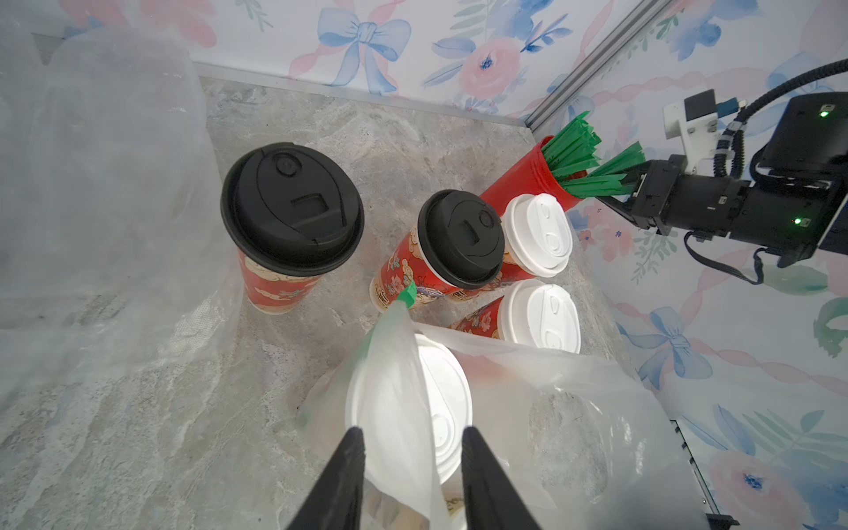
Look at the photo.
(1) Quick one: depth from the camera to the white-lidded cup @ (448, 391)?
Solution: 19.5 cm
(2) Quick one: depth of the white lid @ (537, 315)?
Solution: 25.4 cm
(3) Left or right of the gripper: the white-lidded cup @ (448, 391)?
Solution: right
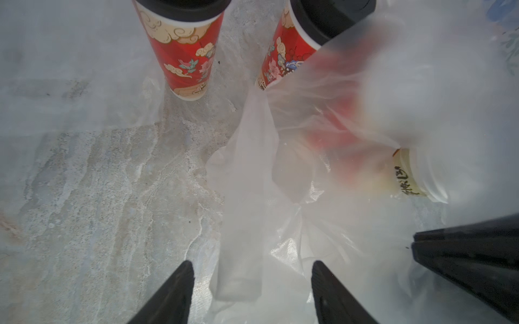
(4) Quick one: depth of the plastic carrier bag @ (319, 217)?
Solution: 32.8 cm
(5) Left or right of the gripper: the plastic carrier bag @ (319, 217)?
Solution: right
